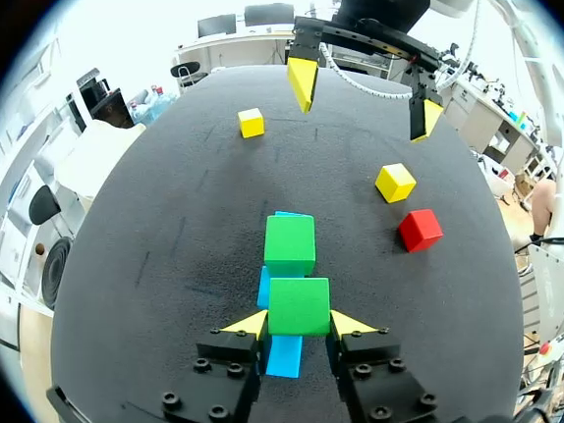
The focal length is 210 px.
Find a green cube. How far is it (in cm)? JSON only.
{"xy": [299, 299], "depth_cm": 10.4}
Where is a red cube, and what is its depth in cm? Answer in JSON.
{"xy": [421, 230], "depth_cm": 16.7}
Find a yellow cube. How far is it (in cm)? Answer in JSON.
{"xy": [394, 182], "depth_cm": 19.6}
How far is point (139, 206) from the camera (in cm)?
20.5
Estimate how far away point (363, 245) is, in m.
0.192
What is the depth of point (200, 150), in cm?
25.4
